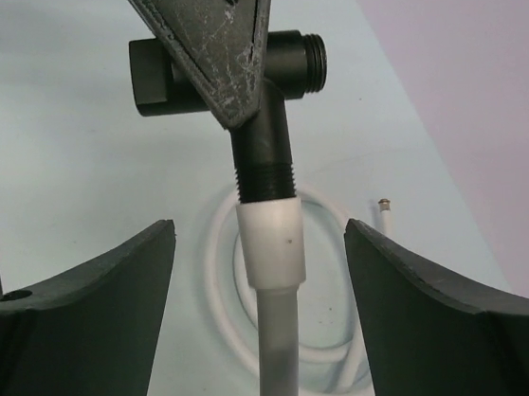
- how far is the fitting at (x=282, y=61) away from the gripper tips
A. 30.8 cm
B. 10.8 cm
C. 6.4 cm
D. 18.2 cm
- C
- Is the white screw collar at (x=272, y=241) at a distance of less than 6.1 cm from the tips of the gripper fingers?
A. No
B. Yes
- B
